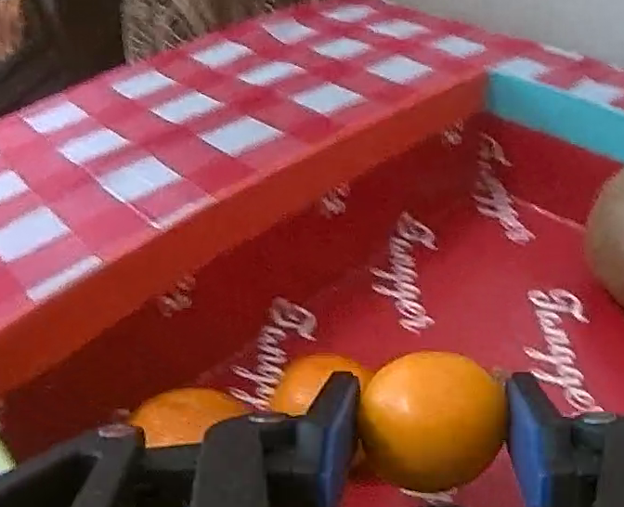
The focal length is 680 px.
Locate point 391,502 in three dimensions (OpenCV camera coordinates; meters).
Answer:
(0.021, 0.072, 0.190)

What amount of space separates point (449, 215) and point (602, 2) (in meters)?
0.288

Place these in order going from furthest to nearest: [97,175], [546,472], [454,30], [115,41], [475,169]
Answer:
[115,41]
[454,30]
[97,175]
[475,169]
[546,472]

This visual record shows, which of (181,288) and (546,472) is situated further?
(181,288)

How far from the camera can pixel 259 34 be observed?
0.516 metres

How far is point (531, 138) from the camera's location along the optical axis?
29.0 centimetres

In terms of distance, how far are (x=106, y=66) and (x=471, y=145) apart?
60.1 cm

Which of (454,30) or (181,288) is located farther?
(454,30)

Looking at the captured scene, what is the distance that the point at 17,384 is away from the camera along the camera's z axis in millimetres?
178

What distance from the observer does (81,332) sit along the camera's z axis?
0.626ft

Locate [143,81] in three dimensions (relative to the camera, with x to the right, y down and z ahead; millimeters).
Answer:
(-118, -116, 457)

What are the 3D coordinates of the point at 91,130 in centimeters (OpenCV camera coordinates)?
(-13.5, -7.2, 40.2)

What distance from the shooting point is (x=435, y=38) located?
496 millimetres

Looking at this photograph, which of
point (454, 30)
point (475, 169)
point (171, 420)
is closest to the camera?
point (171, 420)

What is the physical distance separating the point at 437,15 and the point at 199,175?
0.348 metres

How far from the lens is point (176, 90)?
0.440 meters

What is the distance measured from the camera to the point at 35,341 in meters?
0.180

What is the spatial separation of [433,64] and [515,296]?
24.7 centimetres

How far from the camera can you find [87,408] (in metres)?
0.199

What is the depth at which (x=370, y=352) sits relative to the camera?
0.240 metres

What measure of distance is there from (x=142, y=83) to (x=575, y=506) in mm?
425

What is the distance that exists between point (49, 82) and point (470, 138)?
62.7cm
